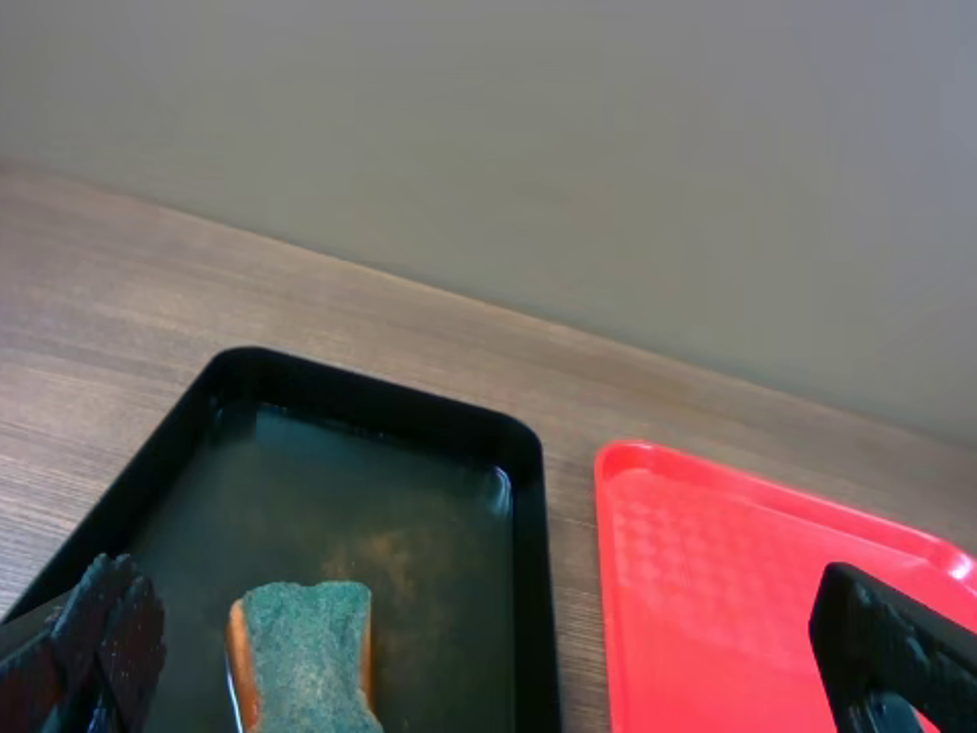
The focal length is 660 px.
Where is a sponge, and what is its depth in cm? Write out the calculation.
Pixel: (306, 652)
Edge pixels: (232, 661), (368, 655)
Size in pixels = √((368 - 232)² + (661 - 655)²) = 136 px
Physical size ≈ 4.8 cm
Depth = focal length × physical size / size in pixels = 660 × 4.8 / 136 = 23.3 cm
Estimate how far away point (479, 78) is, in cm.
53.5
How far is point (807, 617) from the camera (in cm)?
37.5
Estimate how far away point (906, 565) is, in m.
0.450
